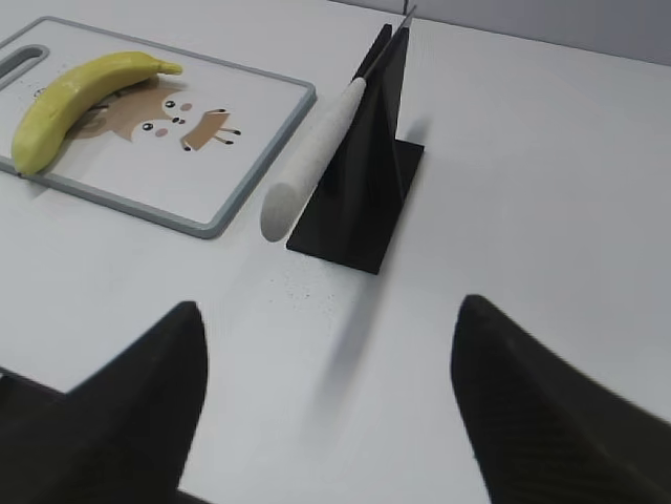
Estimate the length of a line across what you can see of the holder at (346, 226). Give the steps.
Real span ~ 17.4 cm
Opposite edges: (331, 261), (405, 62)
Span in the image = sqrt((405 - 331)**2 + (261 - 62)**2) = 212 px
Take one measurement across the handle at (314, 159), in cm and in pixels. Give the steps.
Real span ~ 1.7 cm
Opposite edges: (298, 149), (326, 166)
Span in the image = sqrt((326 - 298)**2 + (166 - 149)**2) = 33 px
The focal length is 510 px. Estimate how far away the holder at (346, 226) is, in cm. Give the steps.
Distance from the camera = focal length * real span / span in the image = 510 * 17.4 / 212 = 41.9 cm
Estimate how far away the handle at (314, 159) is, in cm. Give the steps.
Distance from the camera = focal length * real span / span in the image = 510 * 1.7 / 33 = 26.3 cm
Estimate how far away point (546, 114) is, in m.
0.531
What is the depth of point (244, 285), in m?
0.394
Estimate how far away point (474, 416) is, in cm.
10.9
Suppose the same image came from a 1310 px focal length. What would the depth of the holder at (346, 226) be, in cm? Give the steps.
Distance from the camera = focal length * real span / span in the image = 1310 * 17.4 / 212 = 107.5 cm
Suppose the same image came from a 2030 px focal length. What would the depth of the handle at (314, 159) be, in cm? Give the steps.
Distance from the camera = focal length * real span / span in the image = 2030 * 1.7 / 33 = 104.6 cm
